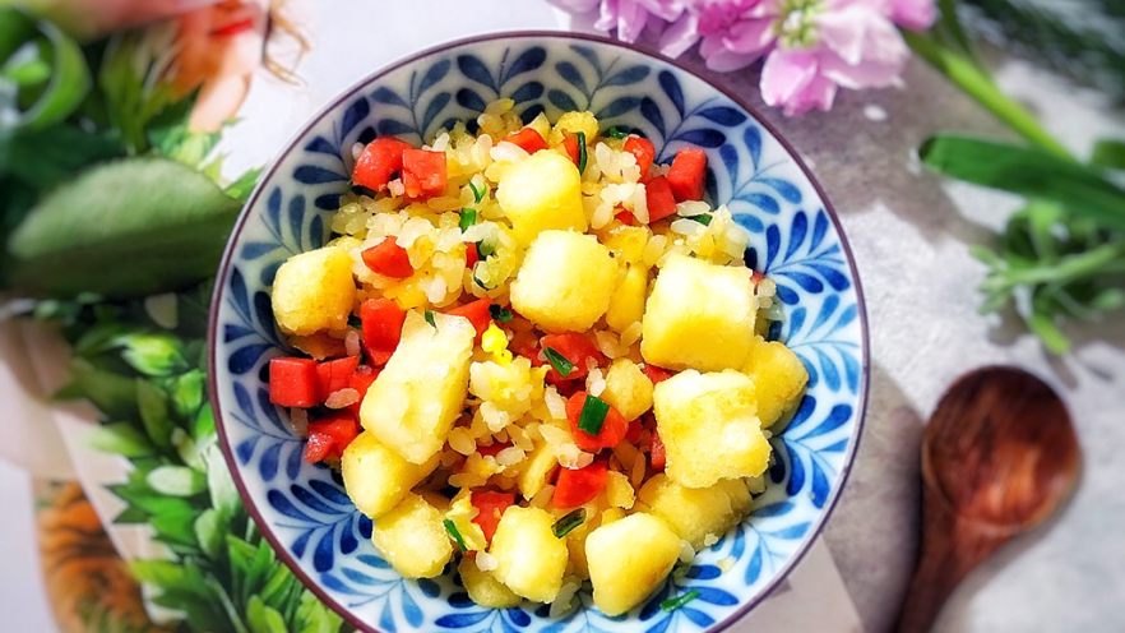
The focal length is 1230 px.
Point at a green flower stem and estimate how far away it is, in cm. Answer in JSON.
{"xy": [984, 91], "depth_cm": 33.8}
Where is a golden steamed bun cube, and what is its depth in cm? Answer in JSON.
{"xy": [421, 387], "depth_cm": 29.8}
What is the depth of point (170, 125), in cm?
35.3
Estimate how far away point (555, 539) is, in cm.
30.4
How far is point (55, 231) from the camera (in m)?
0.340
